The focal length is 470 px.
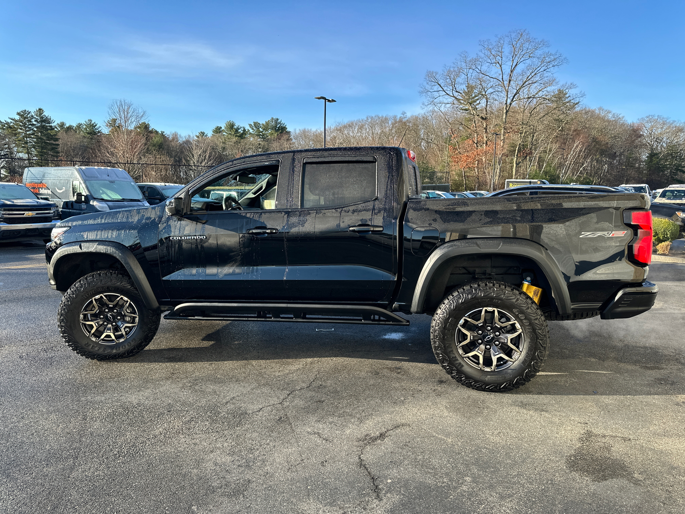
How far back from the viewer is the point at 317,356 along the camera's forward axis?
466cm

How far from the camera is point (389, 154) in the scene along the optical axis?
13.6 ft

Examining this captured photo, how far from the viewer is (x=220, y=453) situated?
115 inches

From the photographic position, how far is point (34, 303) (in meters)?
6.72

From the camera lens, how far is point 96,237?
4.37m

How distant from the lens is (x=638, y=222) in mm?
3576

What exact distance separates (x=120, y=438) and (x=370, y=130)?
2608 inches

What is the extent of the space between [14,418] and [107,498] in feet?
4.66

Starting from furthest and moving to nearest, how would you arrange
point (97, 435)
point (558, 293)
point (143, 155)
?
point (143, 155) > point (558, 293) > point (97, 435)

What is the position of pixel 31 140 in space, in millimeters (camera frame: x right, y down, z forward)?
(-38031, -14213, 57469)

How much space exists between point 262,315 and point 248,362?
57cm

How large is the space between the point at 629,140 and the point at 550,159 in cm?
2304

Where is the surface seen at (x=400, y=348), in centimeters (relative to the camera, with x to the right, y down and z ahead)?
(61, 95, 491)

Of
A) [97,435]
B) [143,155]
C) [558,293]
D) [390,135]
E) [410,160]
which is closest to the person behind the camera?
[97,435]

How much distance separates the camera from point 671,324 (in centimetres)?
581

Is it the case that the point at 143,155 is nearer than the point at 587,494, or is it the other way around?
the point at 587,494

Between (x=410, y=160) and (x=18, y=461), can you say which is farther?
(x=410, y=160)

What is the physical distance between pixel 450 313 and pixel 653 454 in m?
1.57

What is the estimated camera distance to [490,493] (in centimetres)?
253

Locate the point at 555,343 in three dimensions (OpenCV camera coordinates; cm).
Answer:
(232, 94, 511)

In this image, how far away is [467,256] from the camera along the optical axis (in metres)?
3.96

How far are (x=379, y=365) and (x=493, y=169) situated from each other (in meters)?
45.7
